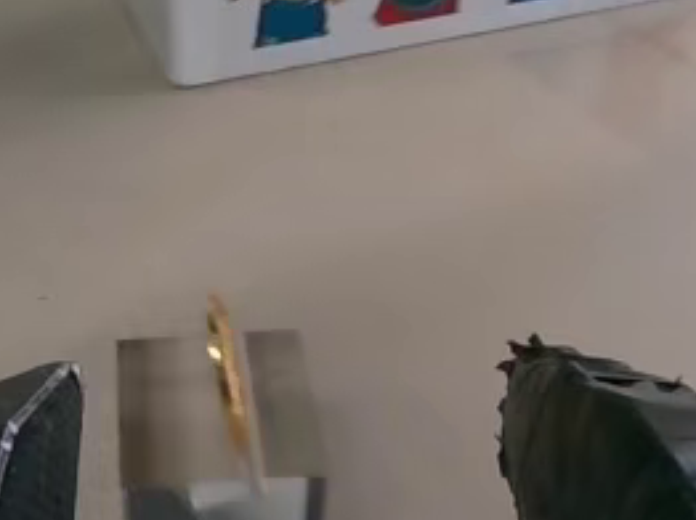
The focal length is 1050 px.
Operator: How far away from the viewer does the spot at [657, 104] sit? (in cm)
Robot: approx. 25.7 cm
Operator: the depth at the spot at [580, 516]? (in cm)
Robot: approx. 8.6 cm
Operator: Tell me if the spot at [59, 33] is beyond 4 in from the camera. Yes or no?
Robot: yes
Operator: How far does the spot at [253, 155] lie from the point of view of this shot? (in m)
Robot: approx. 0.230 m
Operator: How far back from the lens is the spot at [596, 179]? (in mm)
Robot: approx. 233 mm
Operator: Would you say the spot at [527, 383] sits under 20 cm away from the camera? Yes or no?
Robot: yes
